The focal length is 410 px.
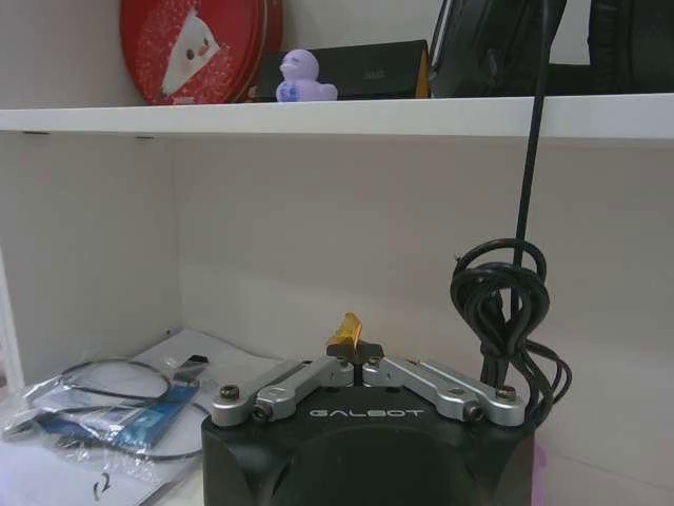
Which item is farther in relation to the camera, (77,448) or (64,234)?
(64,234)

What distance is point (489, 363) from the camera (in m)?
0.20

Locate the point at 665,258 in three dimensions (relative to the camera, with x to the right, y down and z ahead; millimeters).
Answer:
(312, 4, 382)

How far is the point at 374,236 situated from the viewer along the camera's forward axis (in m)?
0.51

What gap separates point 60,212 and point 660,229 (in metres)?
0.65

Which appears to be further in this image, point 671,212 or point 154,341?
point 154,341

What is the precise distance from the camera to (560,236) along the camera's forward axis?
420 millimetres

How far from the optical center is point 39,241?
48.2 cm

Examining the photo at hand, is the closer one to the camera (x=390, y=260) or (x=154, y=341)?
(x=390, y=260)

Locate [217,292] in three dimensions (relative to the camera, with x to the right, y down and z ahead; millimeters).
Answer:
(-182, 60, 656)

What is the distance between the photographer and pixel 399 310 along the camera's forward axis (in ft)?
1.70

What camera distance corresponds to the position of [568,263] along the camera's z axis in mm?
422

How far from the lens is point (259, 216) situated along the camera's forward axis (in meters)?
0.58

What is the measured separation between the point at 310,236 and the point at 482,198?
0.23 metres

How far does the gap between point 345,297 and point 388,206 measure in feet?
0.45

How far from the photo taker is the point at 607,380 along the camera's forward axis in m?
0.43

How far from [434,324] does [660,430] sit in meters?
0.25
